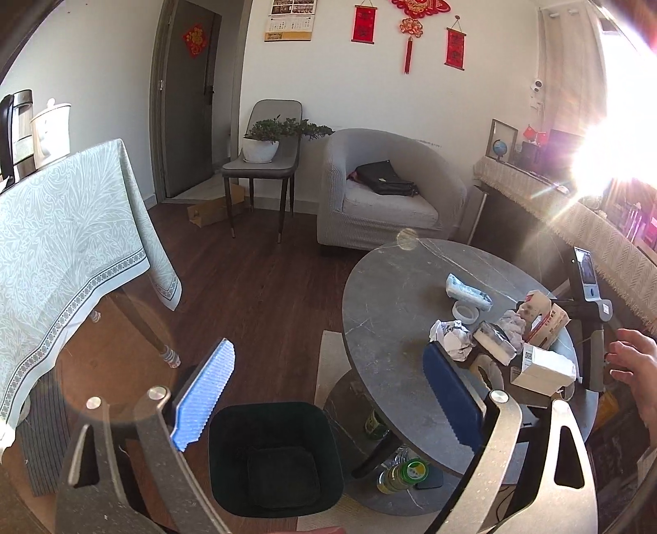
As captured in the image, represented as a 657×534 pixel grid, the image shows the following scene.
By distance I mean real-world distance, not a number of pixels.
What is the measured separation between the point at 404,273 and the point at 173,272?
0.524 m

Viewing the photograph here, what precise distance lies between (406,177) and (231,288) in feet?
3.835

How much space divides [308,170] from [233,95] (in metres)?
0.798

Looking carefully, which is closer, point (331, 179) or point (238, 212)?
point (331, 179)

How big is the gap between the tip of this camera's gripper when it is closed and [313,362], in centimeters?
75.3

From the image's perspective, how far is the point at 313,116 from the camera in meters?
1.434

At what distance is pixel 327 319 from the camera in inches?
39.49

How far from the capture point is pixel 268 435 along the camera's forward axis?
0.497m

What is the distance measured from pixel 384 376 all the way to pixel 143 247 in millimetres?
541

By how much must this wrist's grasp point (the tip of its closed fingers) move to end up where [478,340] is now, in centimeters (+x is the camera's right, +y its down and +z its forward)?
(15.6, 3.5, 8.8)

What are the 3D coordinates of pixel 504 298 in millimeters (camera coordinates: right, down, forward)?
(315, 45, 363)

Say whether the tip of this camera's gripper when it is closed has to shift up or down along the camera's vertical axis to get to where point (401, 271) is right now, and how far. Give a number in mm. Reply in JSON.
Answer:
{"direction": "up", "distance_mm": 36}

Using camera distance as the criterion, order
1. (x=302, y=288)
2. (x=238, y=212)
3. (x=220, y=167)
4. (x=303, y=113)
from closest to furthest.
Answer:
(x=302, y=288)
(x=303, y=113)
(x=238, y=212)
(x=220, y=167)

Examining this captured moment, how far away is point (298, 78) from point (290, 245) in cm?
112.1

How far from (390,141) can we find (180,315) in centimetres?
151.5

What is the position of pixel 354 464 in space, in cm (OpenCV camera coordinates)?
(6.4, 43.9, 45.3)

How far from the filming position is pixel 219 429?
373 millimetres

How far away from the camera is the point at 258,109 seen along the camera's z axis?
1377 mm

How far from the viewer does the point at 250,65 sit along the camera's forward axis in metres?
1.230

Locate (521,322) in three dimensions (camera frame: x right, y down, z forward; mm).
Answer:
(264, 68, 262)

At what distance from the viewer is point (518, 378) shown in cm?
21.3

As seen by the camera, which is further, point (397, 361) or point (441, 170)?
point (441, 170)

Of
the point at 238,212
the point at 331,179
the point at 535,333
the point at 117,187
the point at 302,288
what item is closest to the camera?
the point at 535,333

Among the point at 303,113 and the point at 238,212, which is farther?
the point at 238,212

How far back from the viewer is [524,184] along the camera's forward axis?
3.285ft

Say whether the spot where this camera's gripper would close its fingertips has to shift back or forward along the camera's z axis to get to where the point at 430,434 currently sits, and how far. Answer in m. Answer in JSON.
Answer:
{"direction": "forward", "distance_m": 0.050}

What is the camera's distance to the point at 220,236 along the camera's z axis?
4.801 feet
